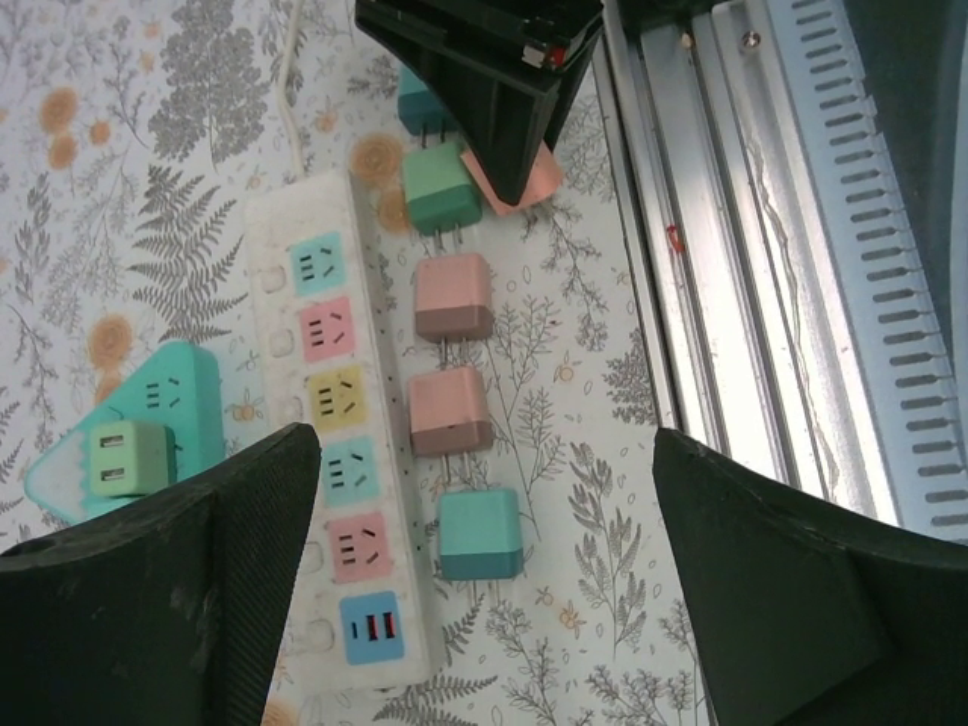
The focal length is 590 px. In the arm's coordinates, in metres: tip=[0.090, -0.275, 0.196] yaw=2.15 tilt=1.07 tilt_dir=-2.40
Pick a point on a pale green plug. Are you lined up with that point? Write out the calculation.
Pale green plug: pixel (118, 460)
Spot straight below the gripper: (583, 456)
Error right in the image: about -0.237 m
Error up in the image: about -0.003 m
Image right, in the arm's axes = (cos(yaw), sin(yaw)) = (cos(2.15), sin(2.15)) = (-0.547, 0.837)
Image up, in the arm's axes = (-sin(yaw), cos(yaw)) = (-0.837, -0.547)
Move = error right * image right + error up * image up = -0.237 * (-0.547, 0.837) + (-0.003) * (-0.837, -0.547) = (0.132, -0.197) m
New position = tip + move = (0.090, -0.275) + (0.132, -0.197) = (0.222, -0.472) m
Distance to move = sqrt(0.132^2 + (-0.197)^2) = 0.237 m
Lined up (within 0.02 m)? 0.237 >= 0.02, so no
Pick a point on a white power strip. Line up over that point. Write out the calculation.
White power strip: pixel (341, 499)
Spot straight below the gripper: (583, 456)
Error right in the image: about -0.130 m
Error up in the image: about -0.024 m
Image right, in the arm's axes = (cos(yaw), sin(yaw)) = (cos(2.15), sin(2.15)) = (-0.547, 0.837)
Image up, in the arm's axes = (-sin(yaw), cos(yaw)) = (-0.837, -0.547)
Move = error right * image right + error up * image up = -0.130 * (-0.547, 0.837) + (-0.024) * (-0.837, -0.547) = (0.091, -0.096) m
New position = tip + move = (0.090, -0.275) + (0.091, -0.096) = (0.181, -0.371) m
Distance to move = sqrt(0.091^2 + (-0.096)^2) = 0.132 m
Lined up already (within 0.02 m)? 0.132 >= 0.02, so no
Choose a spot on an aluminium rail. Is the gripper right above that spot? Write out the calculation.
Aluminium rail: pixel (726, 229)
Spot straight below the gripper: (583, 456)
Error right in the image: about 0.082 m
Error up in the image: about 0.124 m
Image right, in the arm's axes = (cos(yaw), sin(yaw)) = (cos(2.15), sin(2.15)) = (-0.547, 0.837)
Image up, in the arm's axes = (-sin(yaw), cos(yaw)) = (-0.837, -0.547)
Move = error right * image right + error up * image up = 0.082 * (-0.547, 0.837) + 0.124 * (-0.837, -0.547) = (-0.149, 0.001) m
New position = tip + move = (0.090, -0.275) + (-0.149, 0.001) = (-0.059, -0.274) m
Distance to move = sqrt((-0.149)^2 + 0.001^2) = 0.149 m
Lined up (within 0.02 m)? 0.149 >= 0.02, so no
